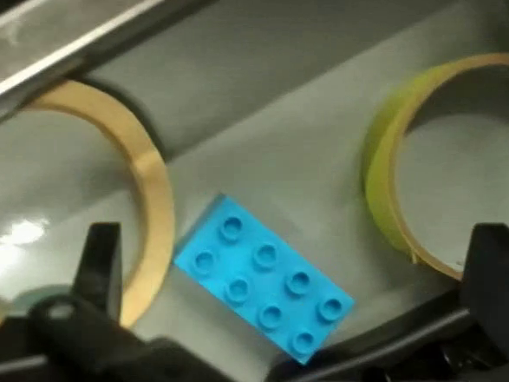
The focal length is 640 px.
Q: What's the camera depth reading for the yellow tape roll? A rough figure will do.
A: 221 millimeters
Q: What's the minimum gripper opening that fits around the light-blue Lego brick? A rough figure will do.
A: 31 millimeters
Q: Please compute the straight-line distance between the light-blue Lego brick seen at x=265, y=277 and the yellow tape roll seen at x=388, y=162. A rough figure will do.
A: 59 millimeters
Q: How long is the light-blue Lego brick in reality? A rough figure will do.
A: 65 millimeters
